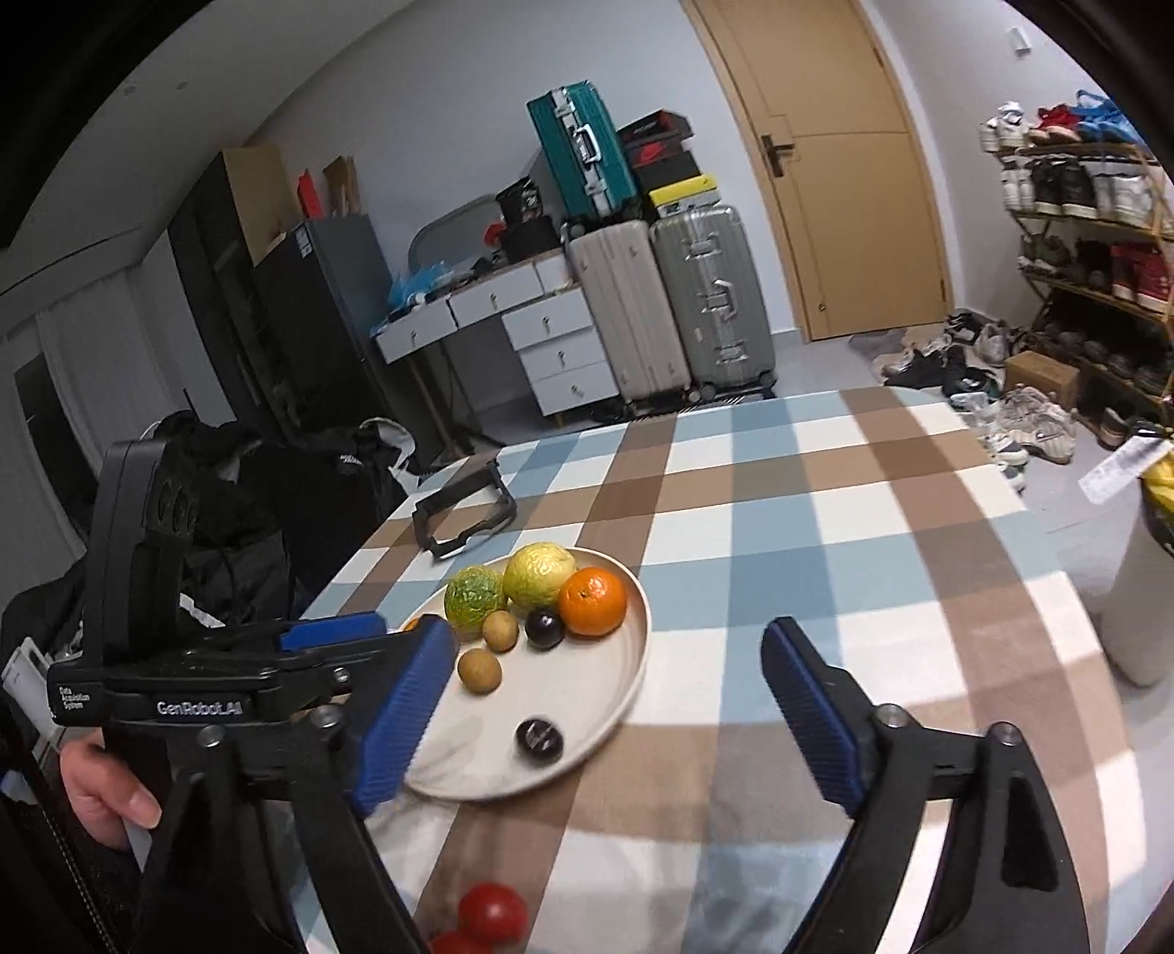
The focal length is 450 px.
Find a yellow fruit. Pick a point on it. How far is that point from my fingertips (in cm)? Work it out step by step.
Where the fingertips would meet: at (612, 630), depth ≈ 12.9 cm
Yellow fruit: at (540, 568), depth ≈ 30.0 cm
Ahead = object depth - fingertip depth = 30.0 - 12.9 = 17.1 cm
Right of the fingertips ≈ -4.7 cm
Down from the fingertips ≈ 0.6 cm
Straight-line distance = sqrt(ahead^2 + right^2 + down^2) = sqrt(17.1^2 + (-4.7)^2 + 0.6^2) = 17.7 cm
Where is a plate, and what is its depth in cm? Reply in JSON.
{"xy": [585, 684], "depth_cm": 25.8}
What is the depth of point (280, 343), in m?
2.006
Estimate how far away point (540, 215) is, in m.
1.773
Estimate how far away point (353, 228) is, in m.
1.970
